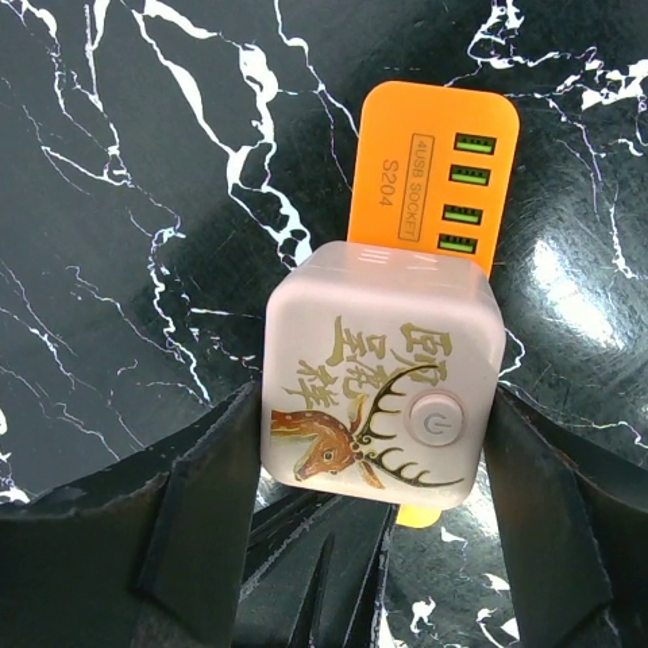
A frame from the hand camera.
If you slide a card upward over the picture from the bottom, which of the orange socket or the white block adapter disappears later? the orange socket
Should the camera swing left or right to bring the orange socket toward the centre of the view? right
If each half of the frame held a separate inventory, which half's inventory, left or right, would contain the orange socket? right
